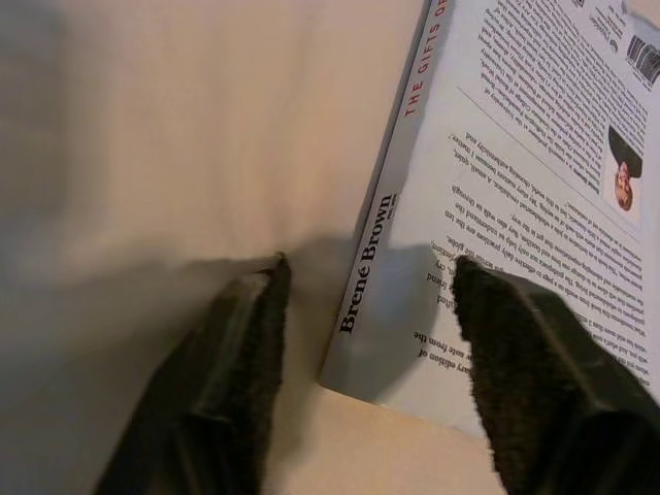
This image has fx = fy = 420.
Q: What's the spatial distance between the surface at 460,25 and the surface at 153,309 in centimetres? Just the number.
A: 12.0
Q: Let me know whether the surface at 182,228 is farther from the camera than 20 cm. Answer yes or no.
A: no
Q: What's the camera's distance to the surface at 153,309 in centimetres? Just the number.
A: 7.9
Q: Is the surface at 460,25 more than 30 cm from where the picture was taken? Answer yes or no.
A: no
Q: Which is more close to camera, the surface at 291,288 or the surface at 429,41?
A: surface at 291,288
